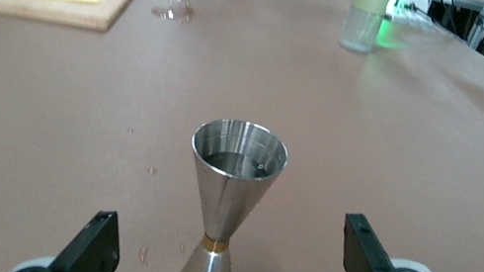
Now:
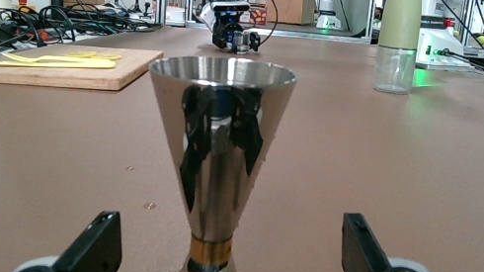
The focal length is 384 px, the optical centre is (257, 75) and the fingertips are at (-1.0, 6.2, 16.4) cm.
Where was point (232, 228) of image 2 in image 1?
[234, 229]
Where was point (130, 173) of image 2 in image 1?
[130, 136]
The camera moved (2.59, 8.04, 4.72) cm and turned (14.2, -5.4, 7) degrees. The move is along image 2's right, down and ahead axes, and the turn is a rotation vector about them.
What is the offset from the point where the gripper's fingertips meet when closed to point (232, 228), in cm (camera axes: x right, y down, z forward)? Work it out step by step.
In image 1: (234, 229)
Lens distortion: small
Corrected for the turn = (234, 229) rotated by (-14.2, 5.4, -7) degrees = (298, 354)
Disparity in y = 354 - 228 = 126 px
Pixels from centre = 354 - 75 = 279 px
Depth = (focal length · move down - pixels from centre · move ahead) / disparity = (384 · 8.04 - 279 · 4.72) / 126 = (3087.36 - 1316.88) / 126 = 1770.48 / 126 = 14.1 cm
Right of the camera = (x - centre x) · depth / focal length = (232 - 257) · 14.1 / 384 = -0.9 cm
Down from the camera = (y - centre y) · depth / focal length = (228 - 75) · 14.1 / 384 = 5.6 cm
From the fingertips = (right, down, depth) - fingertips = (-0.9, 5.6, 14.1) - (-1.0, 6.2, 16.4) = (0.1, -0.6, -2.3) cm
Between the fingers? yes
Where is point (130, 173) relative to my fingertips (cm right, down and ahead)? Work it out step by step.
In image 1: (130, 136)
Lens distortion: small
Corrected for the turn = (130, 136) rotated by (-14.2, 5.4, -7) degrees = (176, 251)
Disparity in y = 251 - 173 = 78 px
Pixels from centre = 251 - 75 = 176 px
Depth = (focal length · move down - pixels from centre · move ahead) / disparity = (384 · 8.04 - 176 · 4.72) / 78 = (3087.36 - 830.72) / 78 = 2256.64 / 78 = 28.9 cm
Right of the camera = (x - centre x) · depth / focal length = (130 - 257) · 28.9 / 384 = -9.6 cm
Down from the camera = (y - centre y) · depth / focal length = (173 - 75) · 28.9 / 384 = 7.4 cm
From the fingertips = (right, down, depth) - fingertips = (-9.6, 7.4, 28.9) - (-1.0, 6.2, 16.4) = (-8.6, 1.2, 12.5) cm
Between the fingers? no
